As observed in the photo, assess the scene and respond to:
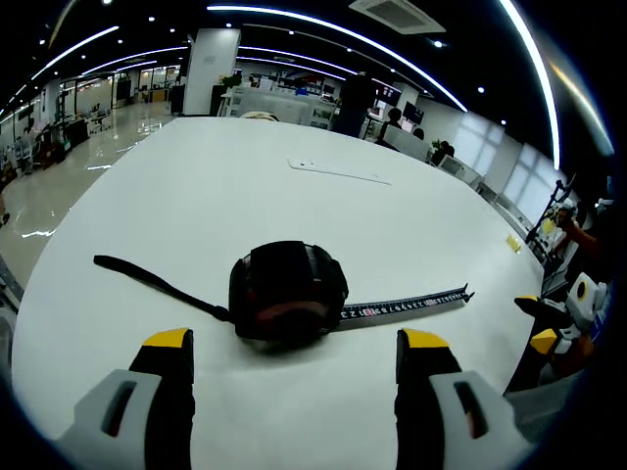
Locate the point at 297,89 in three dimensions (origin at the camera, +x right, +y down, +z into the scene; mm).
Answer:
(-214, -3939, 4404)

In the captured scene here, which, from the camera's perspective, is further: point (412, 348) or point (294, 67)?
point (294, 67)

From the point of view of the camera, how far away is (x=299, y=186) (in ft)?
1.274

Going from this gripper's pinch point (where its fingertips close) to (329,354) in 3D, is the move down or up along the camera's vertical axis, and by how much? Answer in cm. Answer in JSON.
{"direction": "down", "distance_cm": 4.5}

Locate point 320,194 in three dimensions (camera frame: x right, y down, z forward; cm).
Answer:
(2.9, -8.5, 38.3)

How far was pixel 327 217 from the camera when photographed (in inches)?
12.92

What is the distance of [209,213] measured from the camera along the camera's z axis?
26.5 cm

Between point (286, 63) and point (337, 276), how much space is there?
674.2 centimetres

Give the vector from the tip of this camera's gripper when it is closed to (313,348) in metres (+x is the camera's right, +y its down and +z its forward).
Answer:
(0.003, 0.038, 0.050)

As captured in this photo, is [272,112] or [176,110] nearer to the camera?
[272,112]

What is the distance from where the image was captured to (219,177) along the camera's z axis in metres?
0.346

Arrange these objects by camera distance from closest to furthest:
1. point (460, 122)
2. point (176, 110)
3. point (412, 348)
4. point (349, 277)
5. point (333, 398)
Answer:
point (412, 348), point (333, 398), point (349, 277), point (176, 110), point (460, 122)

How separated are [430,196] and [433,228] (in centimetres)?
27.1

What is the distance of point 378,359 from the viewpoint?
0.166 metres

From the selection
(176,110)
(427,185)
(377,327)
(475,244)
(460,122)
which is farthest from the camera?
(460,122)

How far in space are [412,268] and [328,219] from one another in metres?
0.155

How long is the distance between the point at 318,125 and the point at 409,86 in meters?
4.831

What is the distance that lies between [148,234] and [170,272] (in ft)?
0.247

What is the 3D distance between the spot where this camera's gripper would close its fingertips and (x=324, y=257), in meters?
0.053

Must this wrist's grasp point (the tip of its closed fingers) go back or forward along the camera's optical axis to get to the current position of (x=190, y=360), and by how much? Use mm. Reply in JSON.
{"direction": "back", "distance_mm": 37}

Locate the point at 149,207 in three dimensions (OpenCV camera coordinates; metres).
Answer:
(-0.233, -0.048, 0.242)

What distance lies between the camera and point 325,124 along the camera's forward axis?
9.441 feet

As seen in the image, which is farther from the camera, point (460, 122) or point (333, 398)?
point (460, 122)

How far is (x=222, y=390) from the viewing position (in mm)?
117

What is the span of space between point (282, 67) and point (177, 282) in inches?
266.48

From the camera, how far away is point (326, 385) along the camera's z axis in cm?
14.0

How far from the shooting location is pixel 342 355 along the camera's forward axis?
165mm
